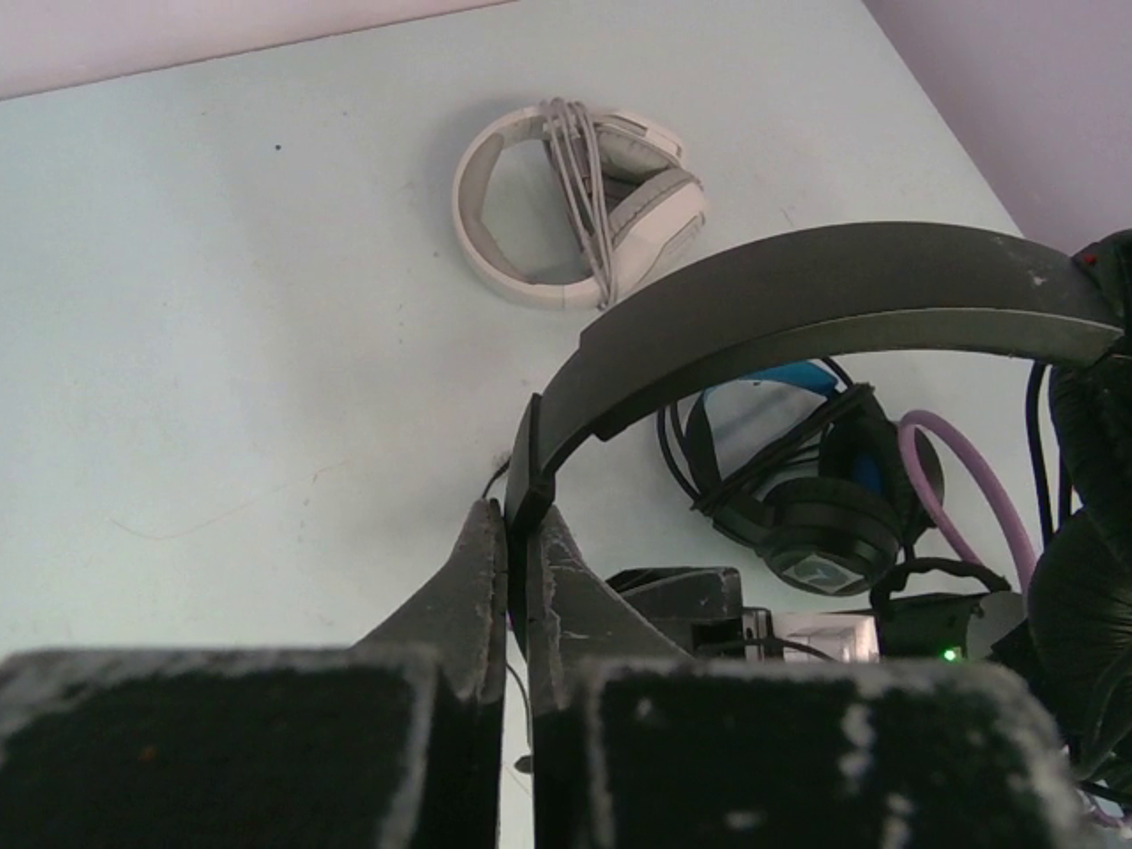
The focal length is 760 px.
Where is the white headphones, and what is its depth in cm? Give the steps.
Position in the image: (623, 158)
Opposite edges: (465, 255), (681, 152)
Apparent size = √((681 - 465)² + (255 - 152)²) = 239 px
Real size ≈ 19.3 cm
Distance from the camera = focal length · real size / apparent size = 760 · 19.3 / 239 = 61.4 cm
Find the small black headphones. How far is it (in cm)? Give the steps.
Position in the image: (826, 522)
Opposite edges: (711, 516), (898, 450)
Apparent size = √((898 - 711)² + (516 - 450)²) = 198 px
Real size ≈ 14.6 cm
Distance from the camera = focal length · real size / apparent size = 760 · 14.6 / 198 = 56.0 cm
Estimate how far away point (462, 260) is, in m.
0.644
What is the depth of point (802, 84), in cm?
78.8
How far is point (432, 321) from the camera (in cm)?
62.1
